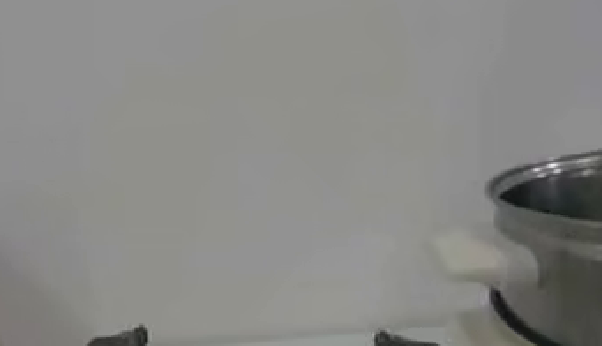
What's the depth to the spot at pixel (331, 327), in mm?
Approx. 726 mm
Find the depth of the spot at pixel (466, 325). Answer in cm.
Approx. 38.9 cm
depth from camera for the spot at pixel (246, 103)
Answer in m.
Approx. 0.691 m
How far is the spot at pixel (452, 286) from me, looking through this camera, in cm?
Approx. 72.2 cm
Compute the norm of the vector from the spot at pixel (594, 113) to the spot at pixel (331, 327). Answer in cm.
Approx. 39.0 cm
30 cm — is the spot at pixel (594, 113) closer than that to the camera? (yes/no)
No
